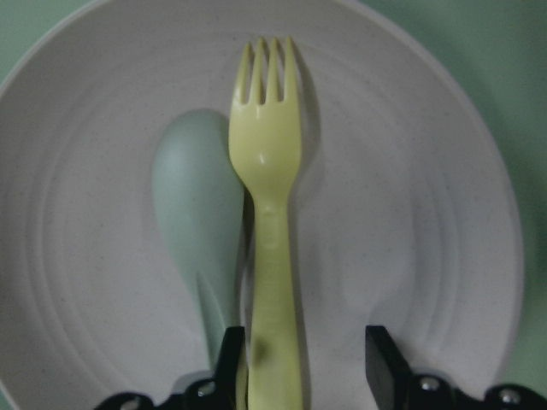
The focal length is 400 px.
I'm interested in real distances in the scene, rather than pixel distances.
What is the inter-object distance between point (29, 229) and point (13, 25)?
0.278 feet

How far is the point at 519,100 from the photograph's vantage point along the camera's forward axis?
14.0 centimetres

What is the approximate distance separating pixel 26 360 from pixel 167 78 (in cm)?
12.8

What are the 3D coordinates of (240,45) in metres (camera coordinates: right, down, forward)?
(-0.012, -0.058, 0.143)

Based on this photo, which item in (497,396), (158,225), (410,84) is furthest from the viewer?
(158,225)

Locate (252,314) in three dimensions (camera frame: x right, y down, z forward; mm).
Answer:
(-9, 43, 156)

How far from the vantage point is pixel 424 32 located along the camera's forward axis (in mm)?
142

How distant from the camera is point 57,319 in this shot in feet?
0.55

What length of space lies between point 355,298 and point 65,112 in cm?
13.3

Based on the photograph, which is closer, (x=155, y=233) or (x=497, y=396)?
(x=497, y=396)

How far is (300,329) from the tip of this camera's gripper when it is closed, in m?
0.008

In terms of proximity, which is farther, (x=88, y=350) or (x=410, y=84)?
(x=88, y=350)

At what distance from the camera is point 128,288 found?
0.549 feet

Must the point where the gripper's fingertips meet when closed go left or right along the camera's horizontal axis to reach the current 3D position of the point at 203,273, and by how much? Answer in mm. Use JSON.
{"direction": "left", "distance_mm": 39}

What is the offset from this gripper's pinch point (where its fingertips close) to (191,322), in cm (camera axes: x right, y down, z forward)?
(-4.7, -0.9, 0.6)

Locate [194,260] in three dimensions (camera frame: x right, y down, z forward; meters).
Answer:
(-0.031, 0.021, 0.151)

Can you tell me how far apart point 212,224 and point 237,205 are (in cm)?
1.2

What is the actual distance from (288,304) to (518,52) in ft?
0.40

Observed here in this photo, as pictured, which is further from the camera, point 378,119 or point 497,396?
point 378,119

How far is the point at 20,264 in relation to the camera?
0.16m

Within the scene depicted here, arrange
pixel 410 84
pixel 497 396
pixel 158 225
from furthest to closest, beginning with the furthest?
pixel 158 225, pixel 410 84, pixel 497 396

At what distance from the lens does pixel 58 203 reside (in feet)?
0.53

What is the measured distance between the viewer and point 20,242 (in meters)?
0.16

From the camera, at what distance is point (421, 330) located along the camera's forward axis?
0.15 m

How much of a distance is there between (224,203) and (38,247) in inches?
3.28

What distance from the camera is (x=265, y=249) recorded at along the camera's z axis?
15.2 cm
